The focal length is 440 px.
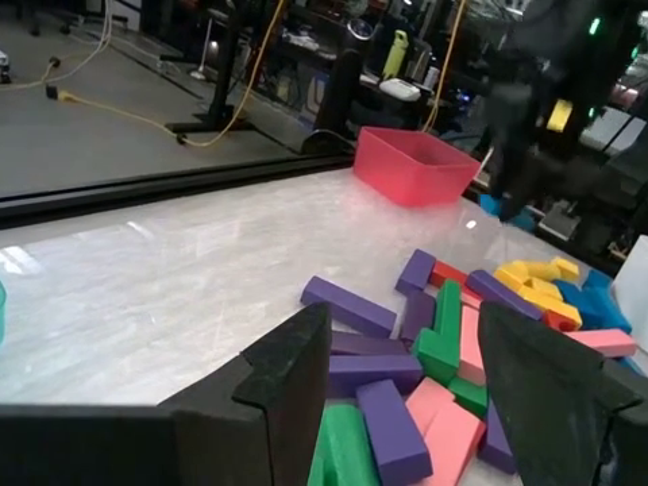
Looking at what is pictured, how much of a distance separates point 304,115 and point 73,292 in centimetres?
371.3

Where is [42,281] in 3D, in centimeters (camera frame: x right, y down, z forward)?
(-17.8, 2.4, 28.8)

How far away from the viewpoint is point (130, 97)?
2983mm

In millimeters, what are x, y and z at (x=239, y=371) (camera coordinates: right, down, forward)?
(-13, 20, 70)

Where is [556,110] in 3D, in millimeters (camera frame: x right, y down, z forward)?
(215, -123, 388)

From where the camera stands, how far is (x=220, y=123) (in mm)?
3108

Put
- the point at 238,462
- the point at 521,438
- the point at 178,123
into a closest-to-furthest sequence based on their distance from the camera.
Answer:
the point at 238,462
the point at 521,438
the point at 178,123

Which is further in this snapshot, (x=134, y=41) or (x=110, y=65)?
(x=134, y=41)

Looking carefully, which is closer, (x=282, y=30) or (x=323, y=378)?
(x=323, y=378)

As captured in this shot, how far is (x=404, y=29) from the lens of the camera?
233.6 cm

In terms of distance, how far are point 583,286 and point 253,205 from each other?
0.417 meters

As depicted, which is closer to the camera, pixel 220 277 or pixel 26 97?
pixel 220 277

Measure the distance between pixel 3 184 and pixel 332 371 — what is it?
195.2cm

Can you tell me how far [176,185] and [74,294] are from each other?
0.164 m

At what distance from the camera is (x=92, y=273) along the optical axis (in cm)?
30.7

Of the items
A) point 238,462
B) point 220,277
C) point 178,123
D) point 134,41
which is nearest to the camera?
point 238,462

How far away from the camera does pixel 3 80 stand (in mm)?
2585

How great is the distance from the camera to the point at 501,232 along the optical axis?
24.42 inches

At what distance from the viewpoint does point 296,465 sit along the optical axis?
0.075 m

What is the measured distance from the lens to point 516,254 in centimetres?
56.5

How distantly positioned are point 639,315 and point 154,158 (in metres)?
2.298

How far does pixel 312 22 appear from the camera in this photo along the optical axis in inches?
105.06

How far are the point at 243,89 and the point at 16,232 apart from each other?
3.501 meters
